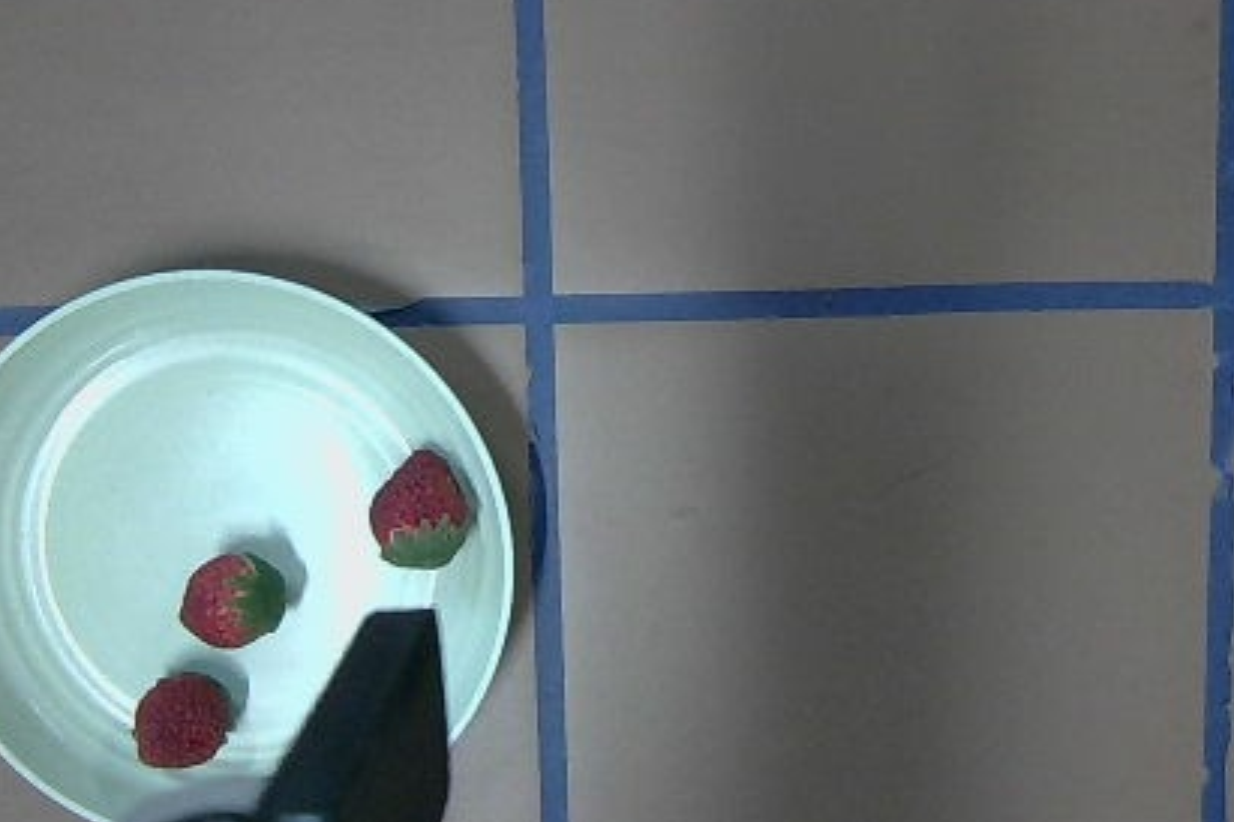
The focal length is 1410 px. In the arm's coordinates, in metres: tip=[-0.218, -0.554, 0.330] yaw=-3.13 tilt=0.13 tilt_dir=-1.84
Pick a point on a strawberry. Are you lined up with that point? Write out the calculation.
Strawberry: pixel (421, 508)
Spot straight below the gripper: (781, 347)
Error right in the picture ~ -0.118 m
Error up in the picture ~ -0.048 m
Picture right, in the arm's axes = (cos(yaw), sin(yaw)) = (cos(-3.13), sin(-3.13)) = (-1.000, -0.012)
Picture up, in the arm's axes = (-sin(yaw), cos(yaw)) = (0.012, -1.000)
Move = error right * picture right + error up * picture up = -0.118 * (-1.000, -0.012) + (-0.048) * (0.012, -1.000) = (0.117, 0.049) m
Goal = tip + move = (-0.218, -0.554) + (0.117, 0.049) = (-0.101, -0.505) m
Length of the move = sqrt(0.117**2 + 0.049**2) = 0.127 m
Lined up (within 0.02 m)? 0.127 >= 0.02, so no
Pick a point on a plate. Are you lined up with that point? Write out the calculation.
Plate: pixel (46, 496)
Spot straight below the gripper: (781, 347)
Error right in the picture ~ -0.251 m
Error up in the picture ~ -0.046 m
Picture right, in the arm's axes = (cos(yaw), sin(yaw)) = (cos(-3.13), sin(-3.13)) = (-1.000, -0.012)
Picture up, in the arm's axes = (-sin(yaw), cos(yaw)) = (0.012, -1.000)
Move = error right * picture right + error up * picture up = -0.251 * (-1.000, -0.012) + (-0.046) * (0.012, -1.000) = (0.250, 0.049) m
Goal = tip + move = (-0.218, -0.554) + (0.250, 0.049) = (0.032, -0.505) m
Length of the move = sqrt(0.250**2 + 0.049**2) = 0.255 m
Lined up (within 0.02 m)? 0.255 >= 0.02, so no
